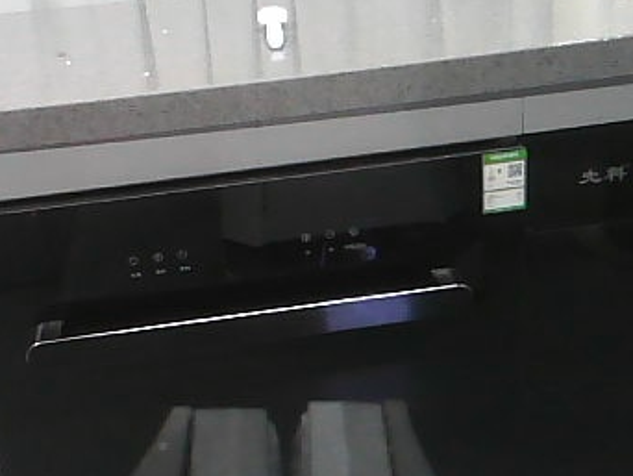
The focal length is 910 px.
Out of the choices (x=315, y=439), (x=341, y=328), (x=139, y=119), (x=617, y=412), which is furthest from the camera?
(x=617, y=412)

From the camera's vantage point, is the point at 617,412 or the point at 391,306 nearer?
the point at 391,306

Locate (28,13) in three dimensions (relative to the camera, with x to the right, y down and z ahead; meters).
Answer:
(-0.448, -0.348, 1.408)

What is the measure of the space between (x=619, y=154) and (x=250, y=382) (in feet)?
1.492

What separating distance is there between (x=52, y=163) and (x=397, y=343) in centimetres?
40.9

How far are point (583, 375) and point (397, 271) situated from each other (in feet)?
0.878

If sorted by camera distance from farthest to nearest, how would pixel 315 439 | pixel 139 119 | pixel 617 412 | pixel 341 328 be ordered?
1. pixel 617 412
2. pixel 341 328
3. pixel 139 119
4. pixel 315 439

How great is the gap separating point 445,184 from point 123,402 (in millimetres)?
412

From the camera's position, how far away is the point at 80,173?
88.5 cm

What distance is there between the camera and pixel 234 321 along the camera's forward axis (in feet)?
3.022

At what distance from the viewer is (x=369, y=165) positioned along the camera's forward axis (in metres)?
0.919

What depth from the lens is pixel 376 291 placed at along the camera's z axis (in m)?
0.944

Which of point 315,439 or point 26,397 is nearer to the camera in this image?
point 315,439

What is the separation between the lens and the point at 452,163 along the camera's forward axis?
92.7cm

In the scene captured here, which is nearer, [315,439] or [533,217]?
[315,439]

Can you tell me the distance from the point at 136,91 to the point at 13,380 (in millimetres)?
330

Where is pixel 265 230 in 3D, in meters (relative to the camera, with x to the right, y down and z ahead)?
(-0.052, -0.007, 0.927)

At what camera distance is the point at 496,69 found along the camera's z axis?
35.26 inches

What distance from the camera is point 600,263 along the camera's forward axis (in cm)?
100.5

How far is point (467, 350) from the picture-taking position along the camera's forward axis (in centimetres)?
101.5

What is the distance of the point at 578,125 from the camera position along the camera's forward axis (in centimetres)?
94.0

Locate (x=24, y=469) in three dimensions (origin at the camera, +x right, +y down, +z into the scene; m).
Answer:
(-0.316, 0.252, 0.984)

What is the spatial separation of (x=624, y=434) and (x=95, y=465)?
615 mm
